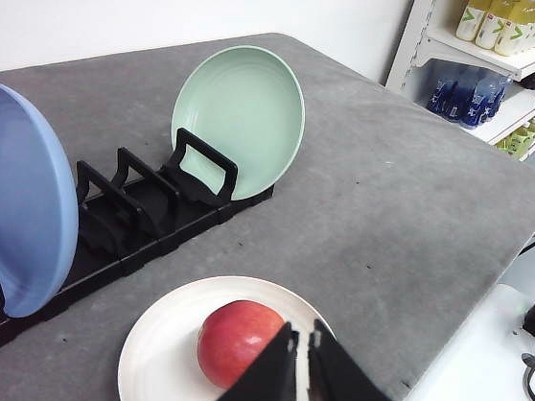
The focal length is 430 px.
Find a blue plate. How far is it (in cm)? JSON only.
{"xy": [29, 187], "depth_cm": 36.3}
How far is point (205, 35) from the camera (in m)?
1.017
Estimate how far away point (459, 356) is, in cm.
49.2
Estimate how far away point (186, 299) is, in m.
0.448
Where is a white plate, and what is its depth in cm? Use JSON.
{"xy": [166, 390], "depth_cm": 38.5}
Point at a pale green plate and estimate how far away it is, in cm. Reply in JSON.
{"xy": [240, 101], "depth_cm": 59.6}
